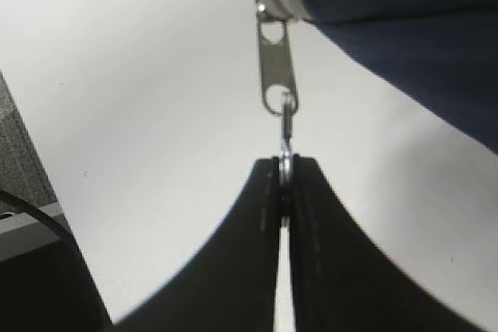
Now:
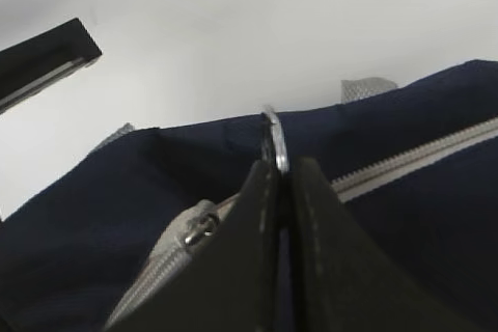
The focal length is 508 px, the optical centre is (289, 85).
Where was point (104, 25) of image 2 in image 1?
out of view
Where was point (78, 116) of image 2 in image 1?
out of view
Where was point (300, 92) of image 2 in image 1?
out of view
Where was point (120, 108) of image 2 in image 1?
out of view
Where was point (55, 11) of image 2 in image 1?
out of view
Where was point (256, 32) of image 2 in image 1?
out of view
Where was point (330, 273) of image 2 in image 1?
on the gripper
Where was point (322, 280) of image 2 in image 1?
on the gripper
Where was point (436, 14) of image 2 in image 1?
out of view
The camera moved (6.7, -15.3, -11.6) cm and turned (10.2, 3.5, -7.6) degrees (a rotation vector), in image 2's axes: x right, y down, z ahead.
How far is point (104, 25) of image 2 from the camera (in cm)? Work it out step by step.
Same point in image 1: out of view, so can't triangulate
Depth ≈ 50.2 cm
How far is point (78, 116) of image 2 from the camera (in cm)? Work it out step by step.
Same point in image 1: out of view, so can't triangulate
Depth ≈ 46.2 cm
